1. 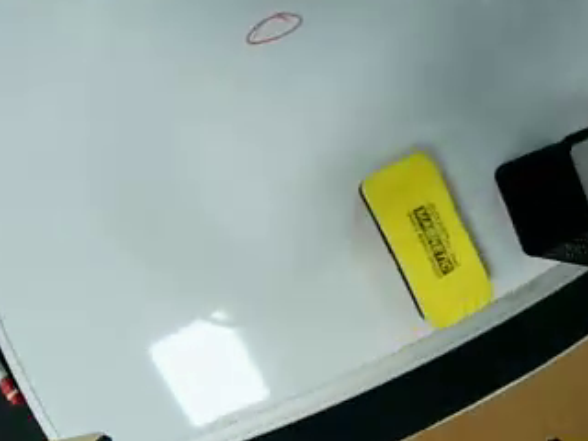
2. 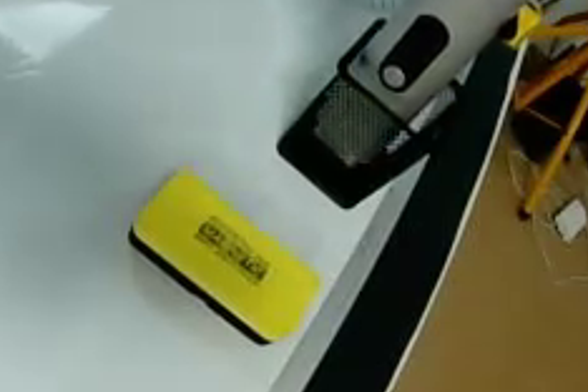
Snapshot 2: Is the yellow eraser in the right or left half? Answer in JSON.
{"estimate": "left"}

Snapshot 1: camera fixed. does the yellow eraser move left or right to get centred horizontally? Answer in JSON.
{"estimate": "left"}

